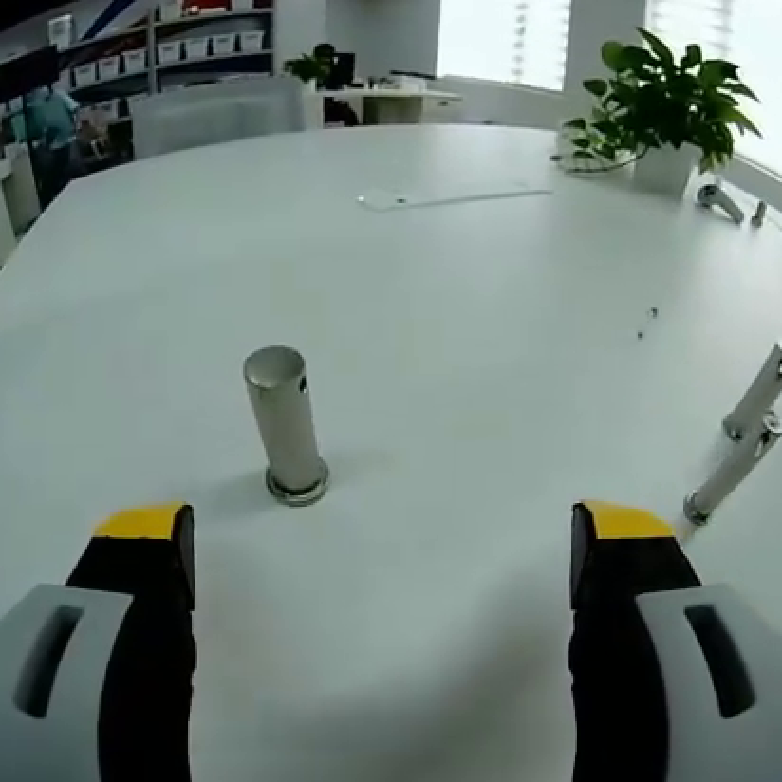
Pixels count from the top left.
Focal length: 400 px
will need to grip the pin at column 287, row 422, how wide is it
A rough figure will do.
2 centimetres
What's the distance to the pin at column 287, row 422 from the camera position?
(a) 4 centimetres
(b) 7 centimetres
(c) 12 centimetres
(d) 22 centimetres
c
